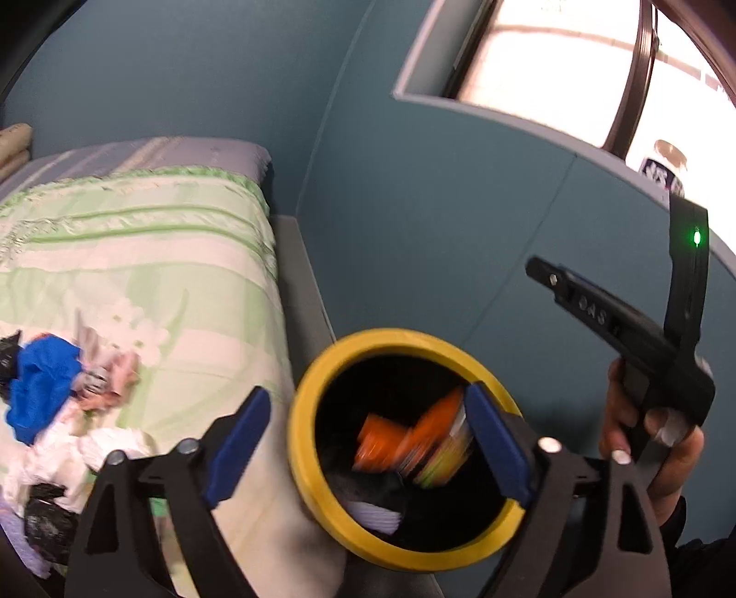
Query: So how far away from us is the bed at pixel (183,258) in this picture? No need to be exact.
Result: ~34 cm.
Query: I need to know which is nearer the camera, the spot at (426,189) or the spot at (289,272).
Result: The spot at (426,189).
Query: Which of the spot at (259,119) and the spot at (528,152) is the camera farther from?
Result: The spot at (259,119).
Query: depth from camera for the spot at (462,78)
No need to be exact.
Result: ~65 cm.
